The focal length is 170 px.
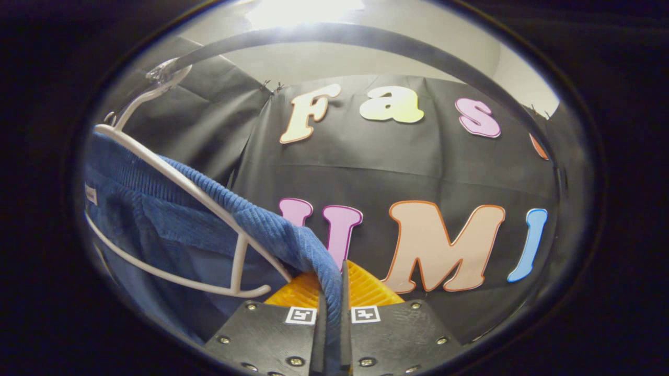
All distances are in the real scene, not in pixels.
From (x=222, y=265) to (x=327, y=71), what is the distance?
43.56 inches

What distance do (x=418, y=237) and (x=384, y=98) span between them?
56.8cm

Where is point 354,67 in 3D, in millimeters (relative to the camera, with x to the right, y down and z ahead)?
(104, -799, 674)

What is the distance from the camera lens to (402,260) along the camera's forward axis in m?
0.367

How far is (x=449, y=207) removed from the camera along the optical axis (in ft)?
1.178

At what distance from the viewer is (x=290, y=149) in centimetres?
61.1

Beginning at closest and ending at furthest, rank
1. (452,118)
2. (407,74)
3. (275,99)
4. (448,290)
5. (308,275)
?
1. (308,275)
2. (448,290)
3. (452,118)
4. (407,74)
5. (275,99)

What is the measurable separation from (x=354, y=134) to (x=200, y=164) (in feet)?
2.023

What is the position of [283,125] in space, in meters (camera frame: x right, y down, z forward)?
(-0.242, -0.349, 0.680)

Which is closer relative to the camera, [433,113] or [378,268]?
[378,268]

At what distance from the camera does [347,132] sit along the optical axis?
1.757 ft

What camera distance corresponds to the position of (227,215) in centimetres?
9.3

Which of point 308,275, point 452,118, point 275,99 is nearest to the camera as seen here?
point 308,275

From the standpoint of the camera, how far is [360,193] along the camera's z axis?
0.463 m

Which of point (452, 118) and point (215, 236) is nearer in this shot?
point (215, 236)

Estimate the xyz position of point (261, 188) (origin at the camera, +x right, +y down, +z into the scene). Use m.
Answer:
(-0.301, -0.017, 0.623)

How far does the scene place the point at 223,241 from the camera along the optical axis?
11.5cm

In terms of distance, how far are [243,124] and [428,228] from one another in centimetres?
91.2

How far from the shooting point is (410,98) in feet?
1.623

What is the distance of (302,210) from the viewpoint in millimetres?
521

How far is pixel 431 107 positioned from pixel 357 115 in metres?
0.289

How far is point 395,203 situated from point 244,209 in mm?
362

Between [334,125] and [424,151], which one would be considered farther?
[334,125]
